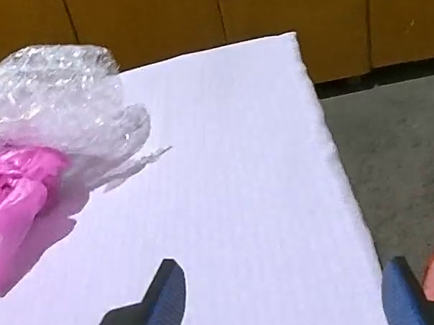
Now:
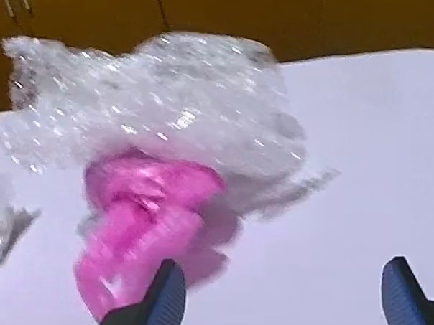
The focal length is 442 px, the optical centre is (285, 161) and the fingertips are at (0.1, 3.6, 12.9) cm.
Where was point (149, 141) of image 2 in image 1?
[9, 133]
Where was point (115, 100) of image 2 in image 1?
out of view
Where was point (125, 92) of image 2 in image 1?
out of view
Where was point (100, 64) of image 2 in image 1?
out of view
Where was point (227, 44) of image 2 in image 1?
[69, 51]
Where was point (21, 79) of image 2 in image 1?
out of view
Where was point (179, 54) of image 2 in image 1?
[31, 62]
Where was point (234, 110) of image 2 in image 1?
[73, 103]
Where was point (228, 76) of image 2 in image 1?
[67, 76]
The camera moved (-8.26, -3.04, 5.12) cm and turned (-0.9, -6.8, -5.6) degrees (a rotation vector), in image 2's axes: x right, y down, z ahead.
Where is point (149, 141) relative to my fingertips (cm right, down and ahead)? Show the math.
Same point in image 1: (9, 133)
Lens distortion: too large to triangulate
Depth by eye ≈ 23.5 cm
Right of the camera ≈ -7.4 cm
Down from the camera ≈ -1.1 cm
Offset = (right, down, depth) - fingertips = (-7.4, -1.1, 23.5) - (0.1, 3.6, 12.9) = (-7.5, -4.7, 10.6) cm
Would closing now pinch that exact spot? no
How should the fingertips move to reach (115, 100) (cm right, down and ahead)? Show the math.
Same point in image 1: out of view, so can't triangulate
Depth by eye ≈ 22.2 cm
Right of the camera ≈ -9.1 cm
Down from the camera ≈ -3.2 cm
Offset = (right, down, depth) - fingertips = (-9.1, -3.2, 22.2) - (0.1, 3.6, 12.9) = (-9.2, -6.8, 9.3) cm
Would closing now pinch that exact spot? no
